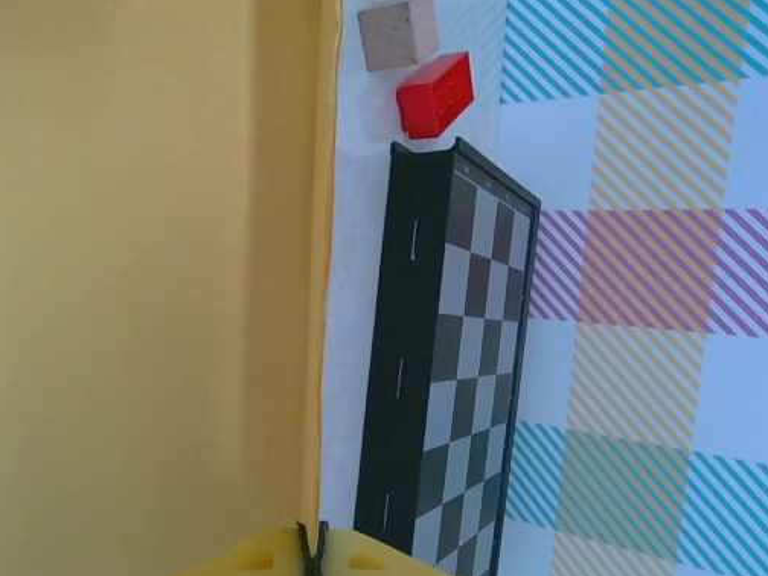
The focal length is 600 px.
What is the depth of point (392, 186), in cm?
35.4
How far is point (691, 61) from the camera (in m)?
0.421
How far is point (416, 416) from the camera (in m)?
0.343
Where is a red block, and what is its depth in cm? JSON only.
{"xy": [435, 95], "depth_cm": 34.2}
